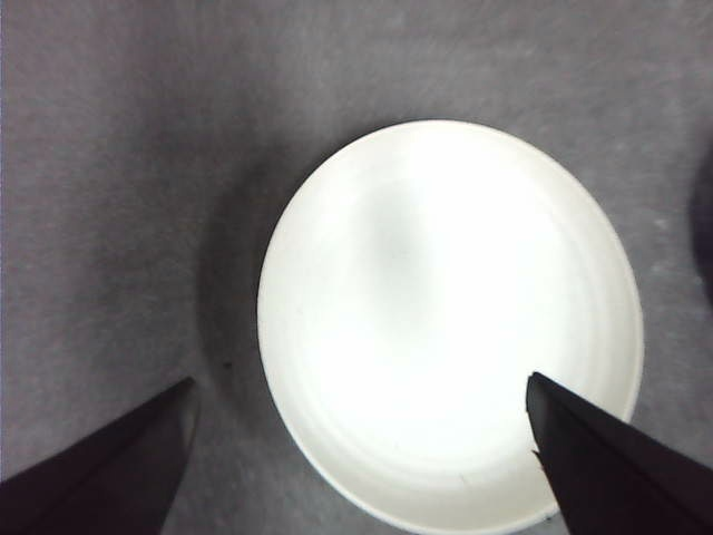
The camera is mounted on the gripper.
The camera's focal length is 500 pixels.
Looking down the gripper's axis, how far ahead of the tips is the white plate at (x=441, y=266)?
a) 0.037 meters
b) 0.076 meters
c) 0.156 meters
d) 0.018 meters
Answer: c
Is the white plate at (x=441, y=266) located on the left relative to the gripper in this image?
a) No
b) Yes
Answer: a
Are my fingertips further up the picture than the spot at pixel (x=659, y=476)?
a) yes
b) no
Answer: a
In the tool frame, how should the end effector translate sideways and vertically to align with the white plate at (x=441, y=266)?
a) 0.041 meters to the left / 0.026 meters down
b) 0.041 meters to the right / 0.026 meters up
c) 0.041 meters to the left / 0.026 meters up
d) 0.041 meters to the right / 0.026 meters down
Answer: d
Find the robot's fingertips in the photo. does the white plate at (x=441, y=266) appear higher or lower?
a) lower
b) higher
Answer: b
